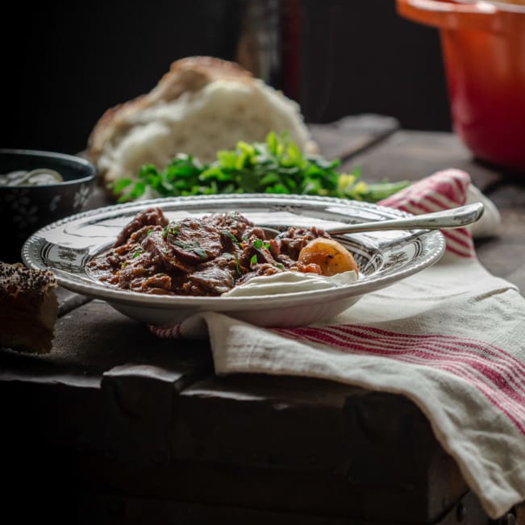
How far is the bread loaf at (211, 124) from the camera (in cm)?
166.4
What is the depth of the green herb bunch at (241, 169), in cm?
154.9
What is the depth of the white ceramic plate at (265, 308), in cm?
131.9
